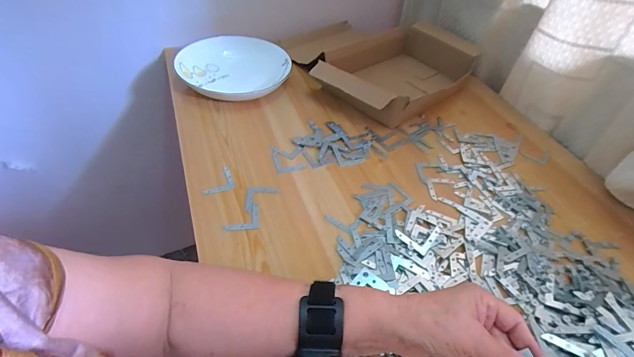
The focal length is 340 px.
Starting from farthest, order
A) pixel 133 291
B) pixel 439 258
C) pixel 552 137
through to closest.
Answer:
pixel 552 137, pixel 439 258, pixel 133 291

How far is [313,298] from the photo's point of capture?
0.28m

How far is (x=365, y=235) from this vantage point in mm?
415

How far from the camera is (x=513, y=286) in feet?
1.26

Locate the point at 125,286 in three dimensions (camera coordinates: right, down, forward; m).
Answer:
(-0.140, 0.079, 0.250)

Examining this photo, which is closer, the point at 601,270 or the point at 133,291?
the point at 133,291

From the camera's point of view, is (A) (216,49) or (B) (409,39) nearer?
(A) (216,49)

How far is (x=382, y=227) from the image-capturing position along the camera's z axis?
42.3cm

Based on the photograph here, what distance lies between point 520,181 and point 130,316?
0.53 metres

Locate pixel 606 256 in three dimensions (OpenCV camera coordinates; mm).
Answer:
(361, 98, 427)

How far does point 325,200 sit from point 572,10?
47.5 cm

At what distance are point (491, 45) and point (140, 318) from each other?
779 mm

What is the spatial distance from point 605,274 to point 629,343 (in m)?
0.10

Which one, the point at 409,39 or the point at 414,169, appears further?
the point at 409,39

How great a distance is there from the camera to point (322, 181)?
47.5 cm

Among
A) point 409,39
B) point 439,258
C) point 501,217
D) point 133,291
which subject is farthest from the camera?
point 409,39

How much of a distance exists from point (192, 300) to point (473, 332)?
22.1cm

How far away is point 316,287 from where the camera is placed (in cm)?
29.6

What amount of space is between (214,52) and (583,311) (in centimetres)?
69.3

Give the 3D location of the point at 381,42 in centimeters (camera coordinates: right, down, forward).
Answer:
(13.7, -29.0, 72.9)

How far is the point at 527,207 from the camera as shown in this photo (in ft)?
1.56

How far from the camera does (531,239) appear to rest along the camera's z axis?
1.424 feet

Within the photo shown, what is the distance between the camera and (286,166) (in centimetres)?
48.9
